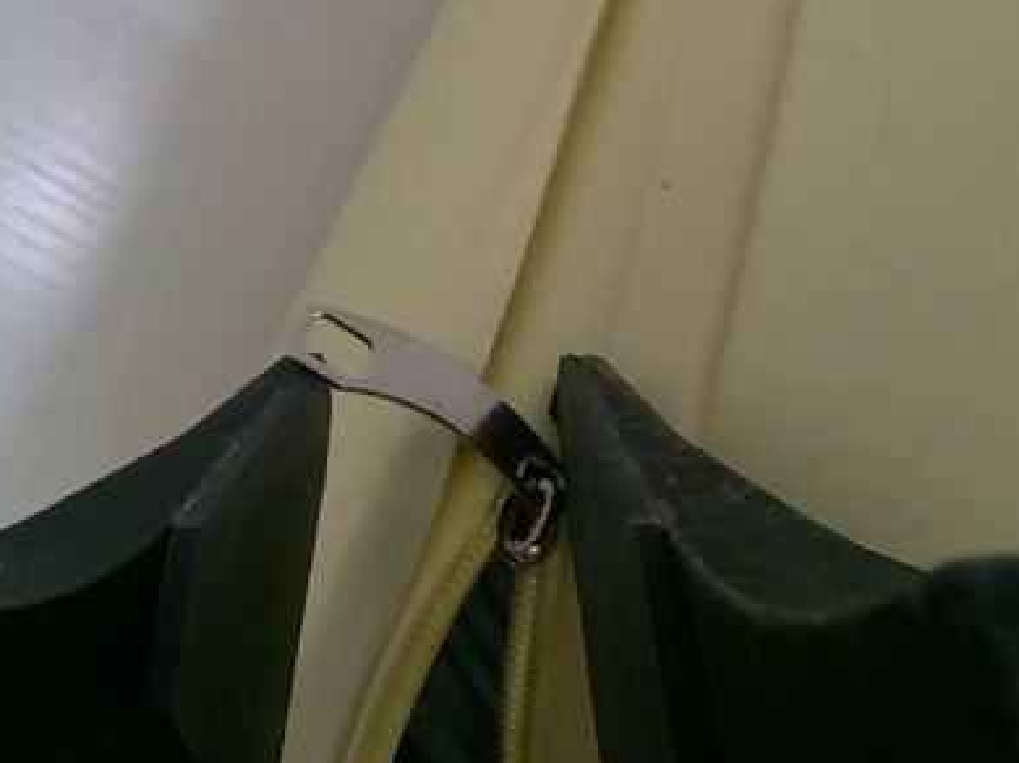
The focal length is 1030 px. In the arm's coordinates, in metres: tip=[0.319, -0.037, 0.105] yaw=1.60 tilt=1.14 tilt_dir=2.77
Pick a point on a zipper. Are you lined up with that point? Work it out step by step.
Zipper: pixel (416, 377)
Where the gripper would land, going straight down: (440, 374)
Offset right in the image ≈ -0.016 m
Offset up in the image ≈ -0.001 m
Image right, in the arm's axes = (cos(yaw), sin(yaw)) = (cos(1.60), sin(1.60)) = (-0.029, 1.000)
Image up, in the arm's axes = (-sin(yaw), cos(yaw)) = (-1.000, -0.029)
Move = offset right × image right + offset up × image up = -0.016 × (-0.029, 1.000) + (-0.001) × (-1.000, -0.029) = (0.001, -0.016) m
New position = tip + move = (0.319, -0.037) + (0.001, -0.016) = (0.320, -0.053) m
Distance to move = √(0.001² + (-0.016)²) = 0.016 m
Lined up (within 0.02 m)? 0.016 < 0.02, so yes
